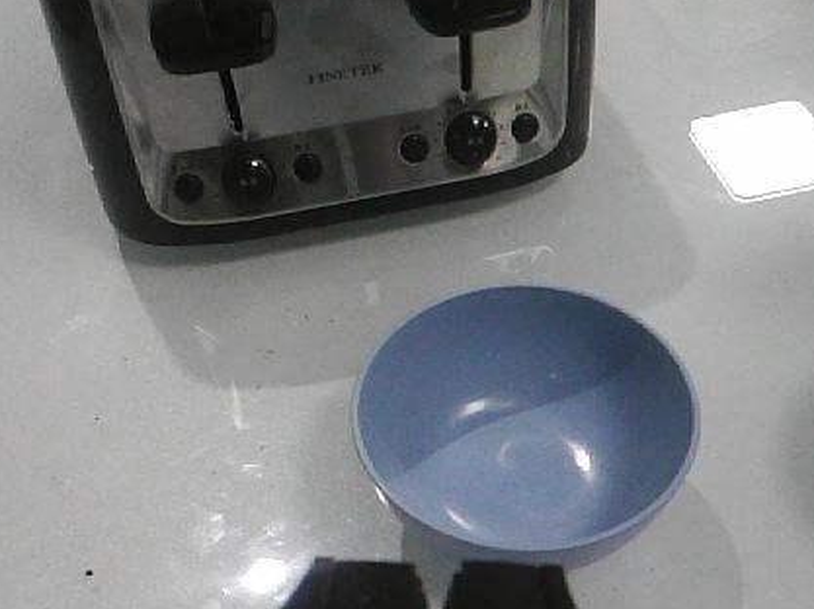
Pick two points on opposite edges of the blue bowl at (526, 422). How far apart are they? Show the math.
True span ≈ 13.3 cm
Edges: (356, 423), (697, 423)
Apparent span = 697 - 356 = 341 px
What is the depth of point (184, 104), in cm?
44.7
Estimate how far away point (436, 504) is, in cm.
40.8
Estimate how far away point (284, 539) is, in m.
0.40
